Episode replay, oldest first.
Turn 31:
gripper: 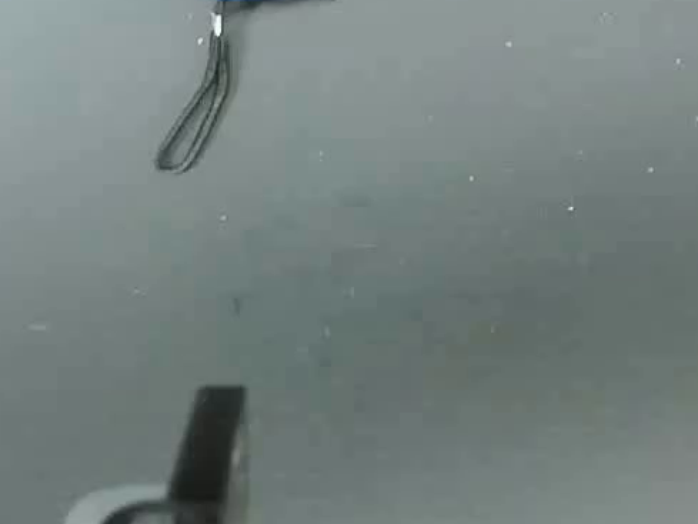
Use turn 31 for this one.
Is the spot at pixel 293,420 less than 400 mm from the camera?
No.
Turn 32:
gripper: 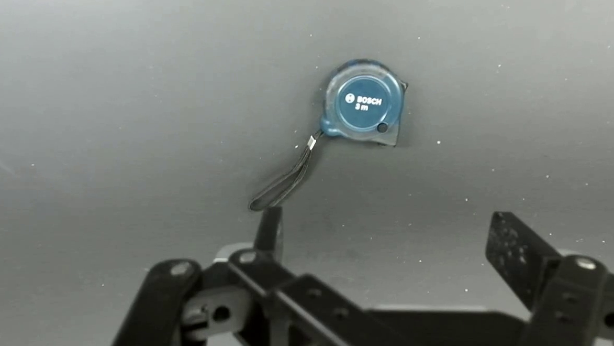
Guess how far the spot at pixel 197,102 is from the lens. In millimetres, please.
~325 mm.
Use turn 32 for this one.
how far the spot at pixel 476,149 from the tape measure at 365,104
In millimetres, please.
~112 mm.
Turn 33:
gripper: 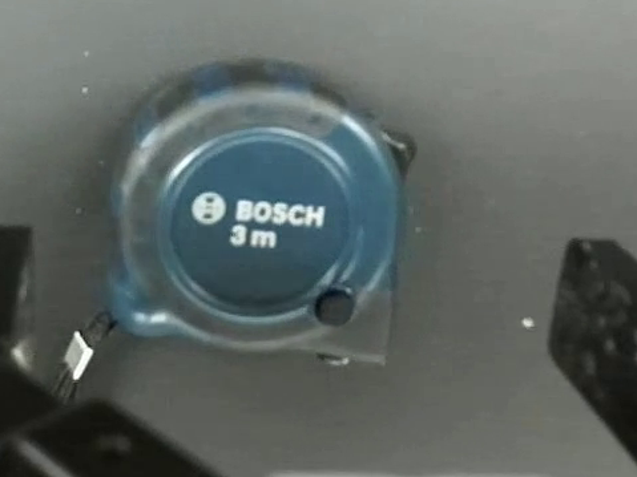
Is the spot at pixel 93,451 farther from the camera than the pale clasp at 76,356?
No.
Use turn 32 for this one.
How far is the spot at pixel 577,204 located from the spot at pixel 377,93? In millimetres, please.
~214 mm.
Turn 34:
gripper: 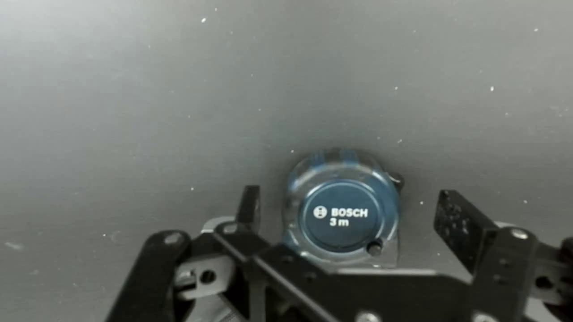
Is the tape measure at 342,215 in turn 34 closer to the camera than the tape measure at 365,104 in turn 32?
Yes.
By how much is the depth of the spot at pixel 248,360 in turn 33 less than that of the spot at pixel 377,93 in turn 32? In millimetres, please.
41 mm.
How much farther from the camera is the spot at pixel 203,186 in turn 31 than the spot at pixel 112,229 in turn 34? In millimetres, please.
362 mm.
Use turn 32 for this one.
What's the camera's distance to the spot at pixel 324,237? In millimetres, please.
~358 mm.
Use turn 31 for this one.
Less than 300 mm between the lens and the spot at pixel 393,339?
No.
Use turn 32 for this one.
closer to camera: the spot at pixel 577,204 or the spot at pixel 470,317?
The spot at pixel 470,317.
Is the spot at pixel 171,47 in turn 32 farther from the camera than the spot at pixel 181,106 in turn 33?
Yes.
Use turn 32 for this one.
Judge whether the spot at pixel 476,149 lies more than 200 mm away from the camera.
Yes.
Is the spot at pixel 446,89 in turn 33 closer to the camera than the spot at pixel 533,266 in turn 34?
No.
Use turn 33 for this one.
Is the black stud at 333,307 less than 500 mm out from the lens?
Yes.
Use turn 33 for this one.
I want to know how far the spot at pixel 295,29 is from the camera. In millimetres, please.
~221 mm.
